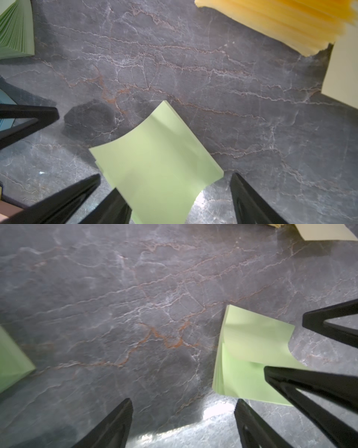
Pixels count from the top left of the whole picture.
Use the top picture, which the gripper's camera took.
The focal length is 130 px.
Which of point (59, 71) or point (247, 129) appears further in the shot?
point (59, 71)

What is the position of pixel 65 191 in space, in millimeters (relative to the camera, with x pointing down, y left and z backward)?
(53, 81, -87)

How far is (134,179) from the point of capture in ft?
0.383

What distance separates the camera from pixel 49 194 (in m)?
0.146

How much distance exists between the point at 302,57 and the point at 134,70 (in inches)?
5.82

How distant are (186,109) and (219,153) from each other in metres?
0.048

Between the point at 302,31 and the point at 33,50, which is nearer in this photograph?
the point at 302,31

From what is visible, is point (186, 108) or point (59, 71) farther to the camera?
point (59, 71)

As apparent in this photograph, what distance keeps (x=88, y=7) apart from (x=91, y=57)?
0.159ft

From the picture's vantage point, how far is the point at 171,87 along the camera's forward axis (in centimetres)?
12.0

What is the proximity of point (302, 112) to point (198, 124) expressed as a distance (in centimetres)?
8.5

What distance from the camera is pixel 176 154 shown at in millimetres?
120

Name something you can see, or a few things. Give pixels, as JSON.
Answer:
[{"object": "pale yellow page", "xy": [342, 77]}]

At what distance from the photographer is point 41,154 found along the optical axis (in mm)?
147

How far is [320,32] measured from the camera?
3.42 inches

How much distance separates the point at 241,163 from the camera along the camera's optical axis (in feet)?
0.367

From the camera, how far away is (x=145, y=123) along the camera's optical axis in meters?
0.125

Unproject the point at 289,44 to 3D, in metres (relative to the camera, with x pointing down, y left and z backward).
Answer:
(-0.046, -0.083, -0.097)
